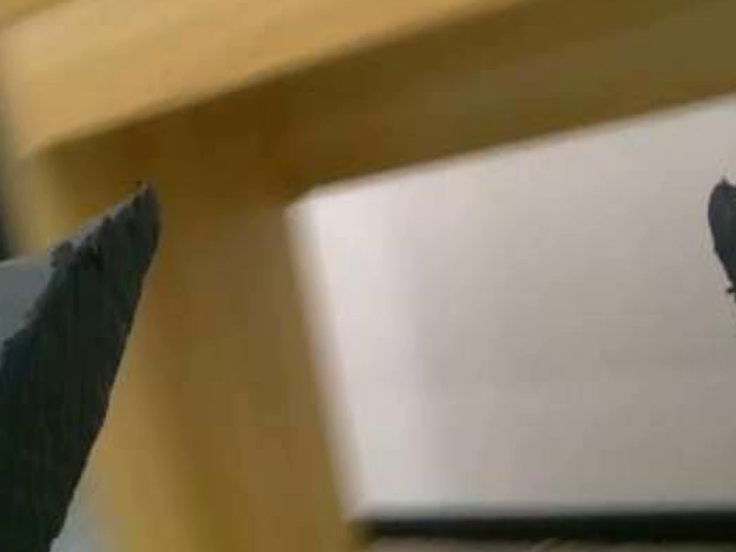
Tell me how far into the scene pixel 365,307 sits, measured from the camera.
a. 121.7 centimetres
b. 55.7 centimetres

a

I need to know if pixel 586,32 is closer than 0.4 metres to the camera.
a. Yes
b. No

b

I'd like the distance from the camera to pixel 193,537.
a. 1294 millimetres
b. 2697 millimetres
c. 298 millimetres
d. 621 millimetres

d

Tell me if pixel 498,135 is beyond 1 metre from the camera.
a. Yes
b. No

b

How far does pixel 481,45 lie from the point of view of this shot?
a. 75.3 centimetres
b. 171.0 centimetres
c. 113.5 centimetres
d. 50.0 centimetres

a

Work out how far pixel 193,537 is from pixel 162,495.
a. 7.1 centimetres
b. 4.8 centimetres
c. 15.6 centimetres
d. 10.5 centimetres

b

